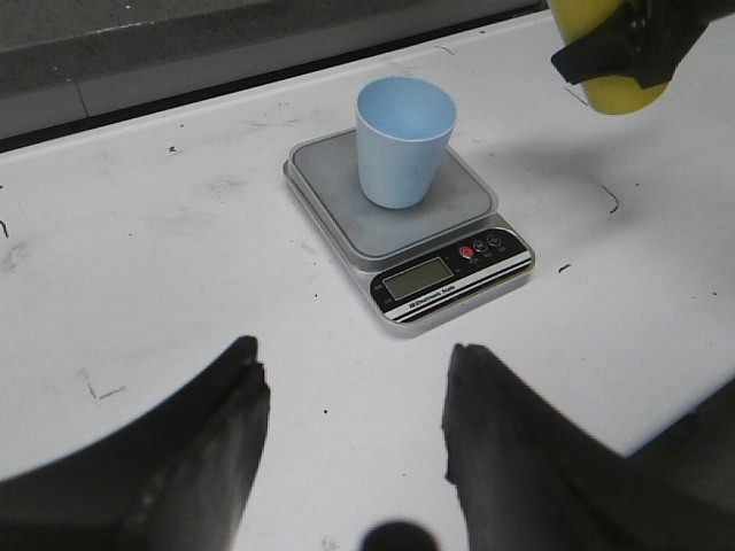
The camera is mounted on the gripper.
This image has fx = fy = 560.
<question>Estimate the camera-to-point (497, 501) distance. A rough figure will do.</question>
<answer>About 9 centimetres.</answer>
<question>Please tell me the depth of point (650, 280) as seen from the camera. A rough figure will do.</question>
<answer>About 48 centimetres.</answer>
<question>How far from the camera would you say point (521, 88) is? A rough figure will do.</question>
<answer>About 65 centimetres.</answer>
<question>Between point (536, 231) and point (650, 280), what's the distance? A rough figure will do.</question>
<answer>About 10 centimetres.</answer>
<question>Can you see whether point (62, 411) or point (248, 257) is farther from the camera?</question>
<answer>Point (248, 257).</answer>
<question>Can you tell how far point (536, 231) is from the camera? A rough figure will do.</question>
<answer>About 51 centimetres.</answer>
